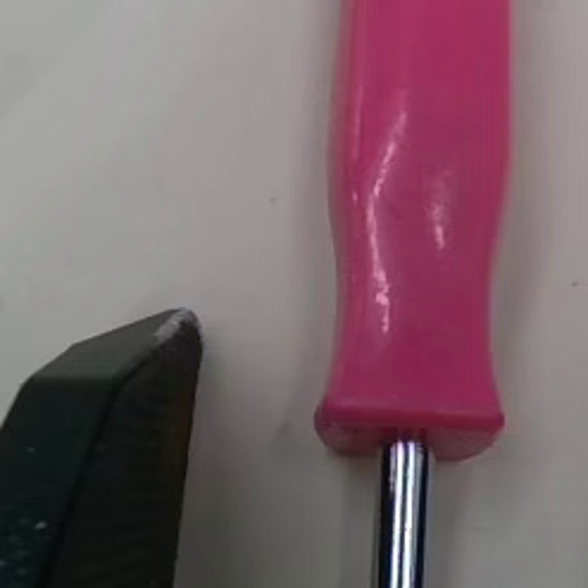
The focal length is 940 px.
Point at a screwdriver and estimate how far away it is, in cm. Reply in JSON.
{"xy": [422, 63], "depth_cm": 10.1}
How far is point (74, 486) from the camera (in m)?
0.07
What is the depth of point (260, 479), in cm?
9.5
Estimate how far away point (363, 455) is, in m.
0.10
